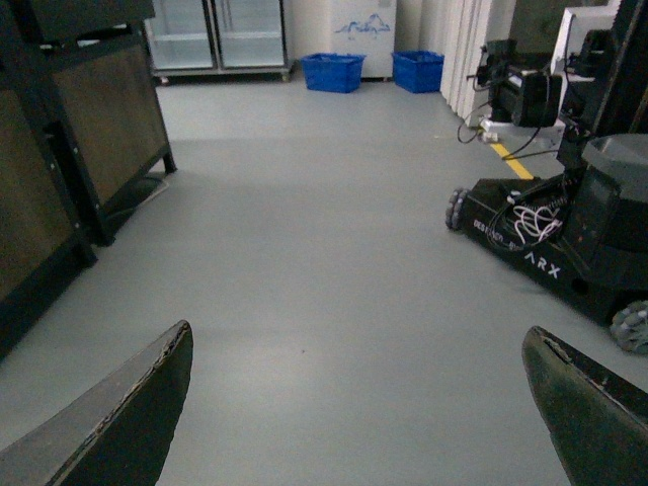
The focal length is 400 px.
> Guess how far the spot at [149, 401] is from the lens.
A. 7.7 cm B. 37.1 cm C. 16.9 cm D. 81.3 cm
A.
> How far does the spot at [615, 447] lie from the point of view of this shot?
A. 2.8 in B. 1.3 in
A.
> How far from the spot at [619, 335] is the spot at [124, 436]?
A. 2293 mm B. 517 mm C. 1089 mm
C.
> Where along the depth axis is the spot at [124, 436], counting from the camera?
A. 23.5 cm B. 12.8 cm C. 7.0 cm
C.
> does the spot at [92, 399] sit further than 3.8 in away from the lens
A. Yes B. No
B.
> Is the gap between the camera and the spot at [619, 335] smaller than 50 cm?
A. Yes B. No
B.
